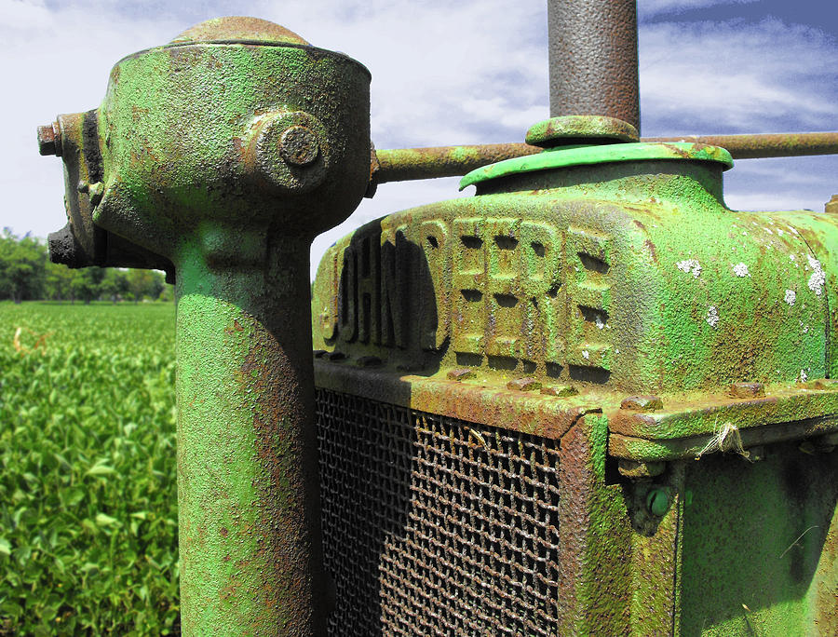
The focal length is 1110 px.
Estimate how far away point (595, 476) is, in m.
0.518
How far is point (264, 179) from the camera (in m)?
0.543
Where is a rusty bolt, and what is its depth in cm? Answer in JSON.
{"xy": [640, 468], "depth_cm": 51.1}
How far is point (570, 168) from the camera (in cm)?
60.3
